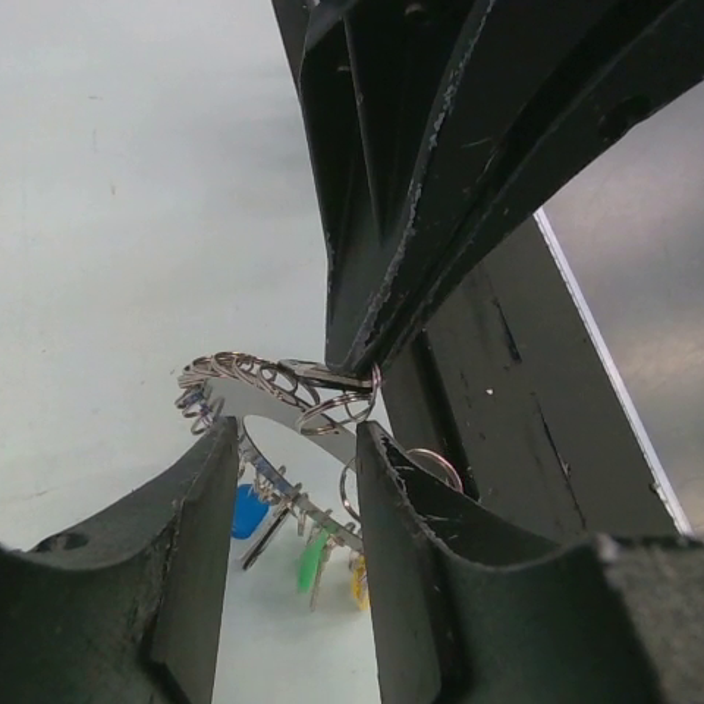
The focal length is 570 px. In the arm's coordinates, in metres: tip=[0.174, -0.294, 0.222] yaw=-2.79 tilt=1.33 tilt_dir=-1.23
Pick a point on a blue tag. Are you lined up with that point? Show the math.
Blue tag: pixel (250, 512)
Going straight down, the gripper lands at: (285, 542)
Gap right in the image ~ -0.021 m
Gap up in the image ~ 0.017 m
Image right, in the arm's axes = (cos(yaw), sin(yaw)) = (cos(-2.79), sin(-2.79)) = (-0.939, -0.344)
Image up, in the arm's axes = (-sin(yaw), cos(yaw)) = (0.344, -0.939)
Move = gap right * image right + gap up * image up = -0.021 * (-0.939, -0.344) + 0.017 * (0.344, -0.939) = (0.026, -0.009) m
Target = tip + move = (0.174, -0.294) + (0.026, -0.009) = (0.200, -0.303) m
Length of the move = sqrt(0.026**2 + (-0.009)**2) = 0.028 m
Lined up (within 0.02 m)? 0.028 >= 0.02, so no
